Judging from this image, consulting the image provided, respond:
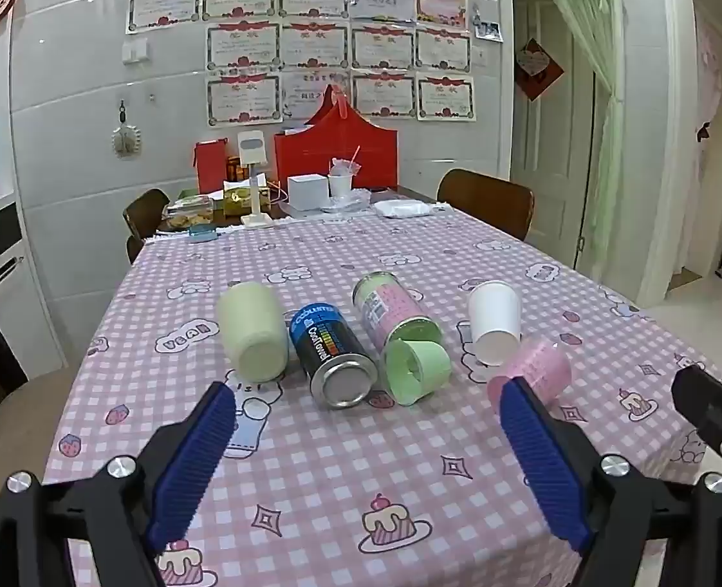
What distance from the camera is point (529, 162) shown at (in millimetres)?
2362

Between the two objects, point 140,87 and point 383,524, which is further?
point 140,87

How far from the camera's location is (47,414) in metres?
1.090

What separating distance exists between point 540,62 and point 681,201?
124.1 cm

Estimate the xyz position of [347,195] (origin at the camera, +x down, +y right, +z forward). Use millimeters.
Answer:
(-269, -38, 1067)

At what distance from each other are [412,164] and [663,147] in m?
1.523

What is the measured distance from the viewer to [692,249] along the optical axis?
2.406m

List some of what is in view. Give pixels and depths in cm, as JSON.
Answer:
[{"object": "cream cup", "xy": [251, 331], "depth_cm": 38.6}, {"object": "green cup", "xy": [417, 367], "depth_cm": 36.1}, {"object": "pink checked tablecloth", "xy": [337, 467], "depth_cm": 31.0}, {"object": "blue can", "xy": [332, 358], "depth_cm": 34.9}, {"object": "green curtain", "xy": [610, 133], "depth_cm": 185.5}, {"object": "pink cup", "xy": [536, 367], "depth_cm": 33.5}]

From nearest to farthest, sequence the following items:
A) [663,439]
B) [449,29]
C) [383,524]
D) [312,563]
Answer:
[312,563] < [383,524] < [663,439] < [449,29]

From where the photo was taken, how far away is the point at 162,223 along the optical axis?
3.308 feet

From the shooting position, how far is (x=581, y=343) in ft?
1.514

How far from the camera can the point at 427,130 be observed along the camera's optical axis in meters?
1.533

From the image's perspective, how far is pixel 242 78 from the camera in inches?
48.32

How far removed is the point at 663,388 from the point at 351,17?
151.1cm

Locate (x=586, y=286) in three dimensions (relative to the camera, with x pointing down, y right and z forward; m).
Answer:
(-0.010, 0.392, 0.612)

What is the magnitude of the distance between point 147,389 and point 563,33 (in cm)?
269.6

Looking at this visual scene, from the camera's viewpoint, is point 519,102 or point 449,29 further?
point 519,102

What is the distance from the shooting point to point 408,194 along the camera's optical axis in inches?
50.22
